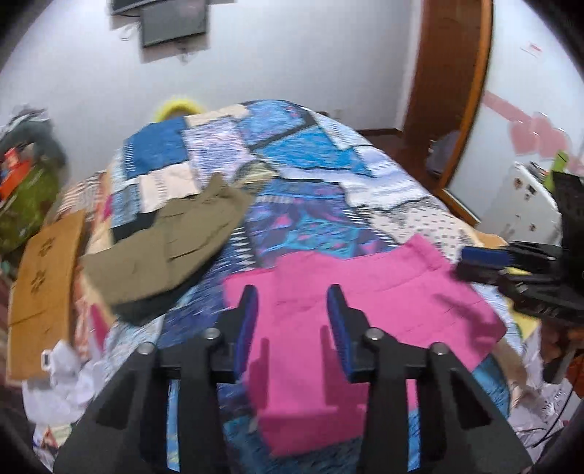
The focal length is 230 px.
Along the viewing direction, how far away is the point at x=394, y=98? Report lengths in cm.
185.4cm
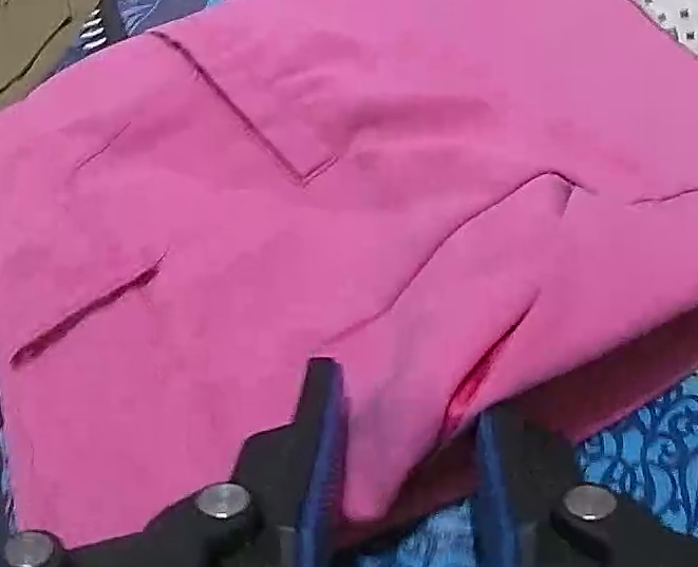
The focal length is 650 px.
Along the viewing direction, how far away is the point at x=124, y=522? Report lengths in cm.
13.3cm
